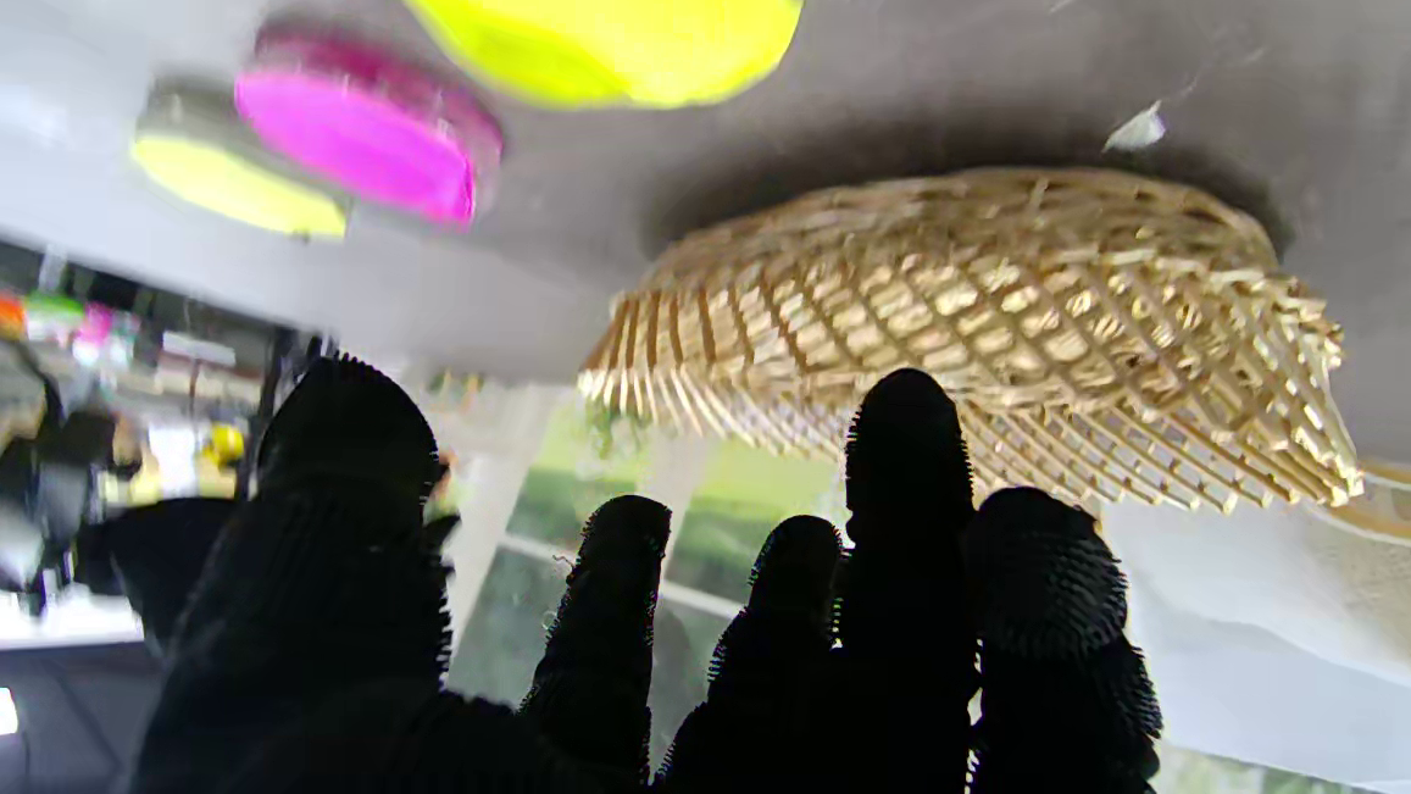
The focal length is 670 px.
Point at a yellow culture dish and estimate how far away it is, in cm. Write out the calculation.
Pixel: (599, 9)
Opposite edges: (416, 11), (799, 11)
Apparent span = 799 − 416 = 383 px
Physical span ≈ 8.7 cm
Depth = focal length × physical span ÷ apparent span = 670 × 8.7 ÷ 383 = 15.2 cm
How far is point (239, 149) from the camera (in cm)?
28.3
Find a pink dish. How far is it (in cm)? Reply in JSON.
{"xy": [371, 121], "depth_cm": 22.5}
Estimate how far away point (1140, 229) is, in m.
0.173
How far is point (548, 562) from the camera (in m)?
0.808
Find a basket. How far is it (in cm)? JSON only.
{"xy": [1076, 289], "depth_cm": 17.0}
